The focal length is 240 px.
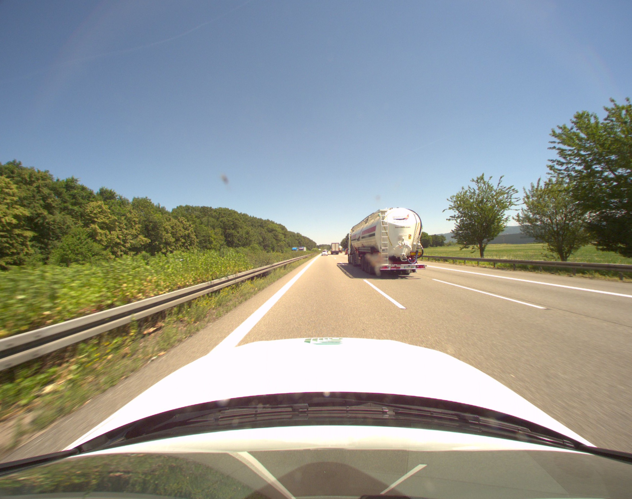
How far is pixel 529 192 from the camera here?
69.0 ft

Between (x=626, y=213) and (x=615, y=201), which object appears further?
(x=615, y=201)

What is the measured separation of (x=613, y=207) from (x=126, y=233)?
62299 millimetres

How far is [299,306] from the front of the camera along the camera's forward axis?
644 centimetres

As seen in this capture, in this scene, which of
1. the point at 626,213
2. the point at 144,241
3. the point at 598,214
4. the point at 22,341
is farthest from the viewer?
the point at 144,241

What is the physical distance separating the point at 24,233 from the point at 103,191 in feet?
67.9

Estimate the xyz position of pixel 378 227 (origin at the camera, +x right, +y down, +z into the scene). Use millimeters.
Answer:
(2947, -1049, 12115)

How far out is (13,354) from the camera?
2.37 metres

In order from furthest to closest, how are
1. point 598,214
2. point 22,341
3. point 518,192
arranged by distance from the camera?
point 518,192
point 598,214
point 22,341

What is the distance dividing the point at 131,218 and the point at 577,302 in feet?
198

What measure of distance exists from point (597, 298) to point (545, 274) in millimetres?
8200

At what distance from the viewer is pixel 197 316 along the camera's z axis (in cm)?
528

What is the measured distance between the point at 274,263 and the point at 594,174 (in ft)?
80.9

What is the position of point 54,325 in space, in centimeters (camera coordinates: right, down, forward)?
(-303, 86, 269)

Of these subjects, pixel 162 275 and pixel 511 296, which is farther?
pixel 511 296

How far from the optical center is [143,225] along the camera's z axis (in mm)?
57630

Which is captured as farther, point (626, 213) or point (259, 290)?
point (626, 213)

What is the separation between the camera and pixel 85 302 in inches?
133

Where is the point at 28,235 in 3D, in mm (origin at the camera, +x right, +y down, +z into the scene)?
(-35536, -1503, 28828)

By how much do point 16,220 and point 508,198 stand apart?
190 feet

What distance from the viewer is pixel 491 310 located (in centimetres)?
579

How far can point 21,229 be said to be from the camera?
28758 millimetres

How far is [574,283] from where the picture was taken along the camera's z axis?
9.67 meters
